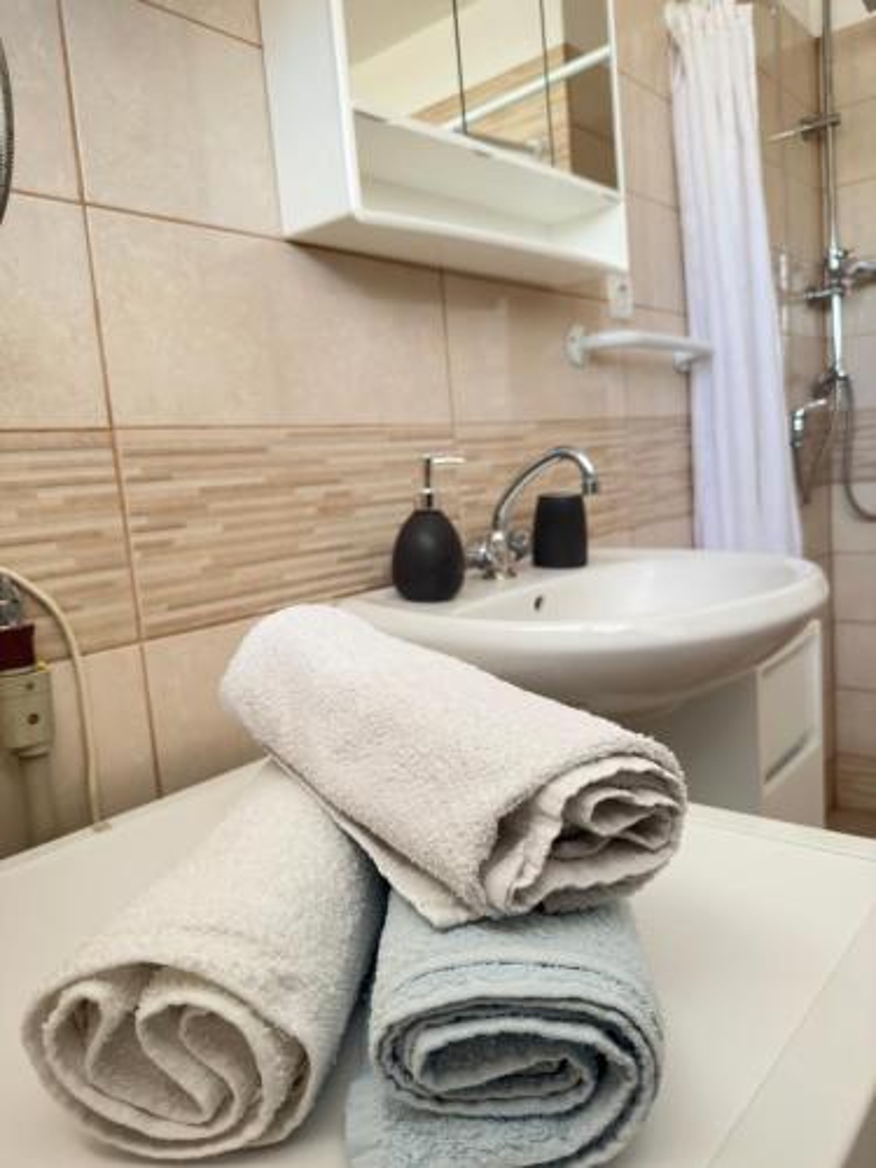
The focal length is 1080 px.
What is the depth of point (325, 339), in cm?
127.6
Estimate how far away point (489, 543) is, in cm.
145.3
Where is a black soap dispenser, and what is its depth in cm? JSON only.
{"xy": [428, 545], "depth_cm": 126.1}
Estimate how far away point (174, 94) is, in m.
1.13
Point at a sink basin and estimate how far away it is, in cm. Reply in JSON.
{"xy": [615, 624], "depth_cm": 103.7}
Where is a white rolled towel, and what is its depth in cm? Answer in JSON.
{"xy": [456, 769], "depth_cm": 69.3}
